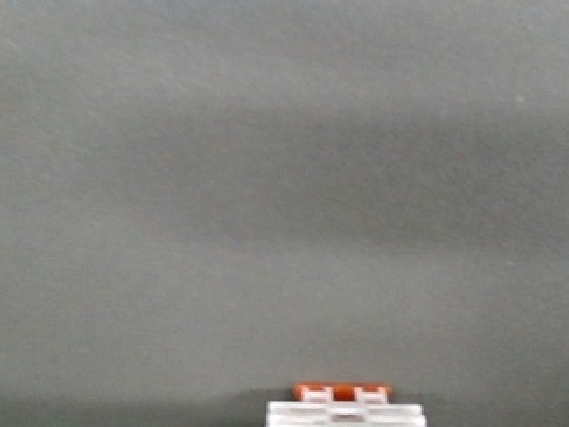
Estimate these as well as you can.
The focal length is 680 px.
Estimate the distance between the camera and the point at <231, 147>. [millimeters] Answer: 151
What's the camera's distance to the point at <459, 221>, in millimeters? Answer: 155
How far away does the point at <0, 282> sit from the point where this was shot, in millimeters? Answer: 160
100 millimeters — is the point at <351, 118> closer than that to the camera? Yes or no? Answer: No.
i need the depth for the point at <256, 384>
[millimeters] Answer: 167
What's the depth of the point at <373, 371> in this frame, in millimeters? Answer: 166
